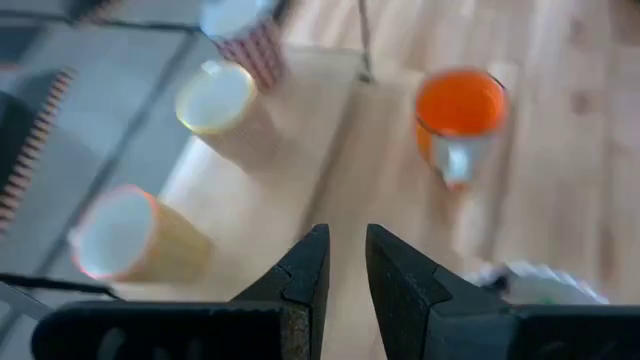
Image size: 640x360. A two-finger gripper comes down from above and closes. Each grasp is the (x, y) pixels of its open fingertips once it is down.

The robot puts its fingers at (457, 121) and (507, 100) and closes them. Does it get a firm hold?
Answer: Yes

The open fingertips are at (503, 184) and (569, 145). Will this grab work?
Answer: No

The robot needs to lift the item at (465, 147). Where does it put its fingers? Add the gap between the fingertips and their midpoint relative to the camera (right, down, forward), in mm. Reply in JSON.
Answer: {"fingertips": [[408, 136], [503, 139]], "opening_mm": 90, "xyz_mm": [134, -46, 328]}

